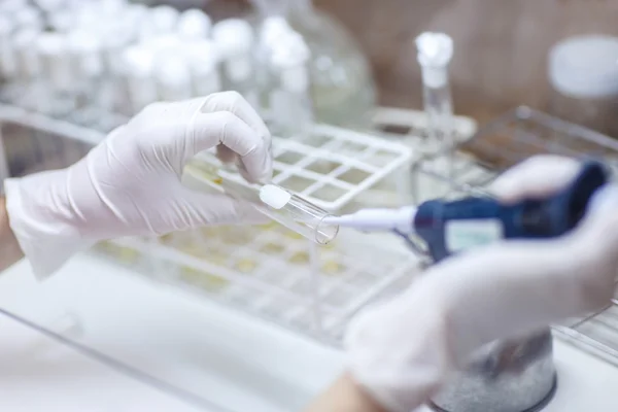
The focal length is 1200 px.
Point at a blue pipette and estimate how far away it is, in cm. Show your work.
Location: (488, 216)
Edges: (328, 222), (616, 194)
Size in the image = √((616 − 328)² + (222 − 194)²) = 289 px
True size ≈ 16.2 cm
Distance = focal length × true size ÷ size in the image = 1200 × 16.2 ÷ 289 = 67.3 cm
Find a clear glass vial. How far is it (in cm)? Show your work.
Location: (264, 199)
Edges: (187, 164), (338, 232)
Size in the image = √((338 − 187)² + (232 − 164)²) = 166 px
True size ≈ 11.1 cm
Distance = focal length × true size ÷ size in the image = 1200 × 11.1 ÷ 166 = 80.2 cm
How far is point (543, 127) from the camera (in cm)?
106.5
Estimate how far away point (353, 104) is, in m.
1.097
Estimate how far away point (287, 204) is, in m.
0.800
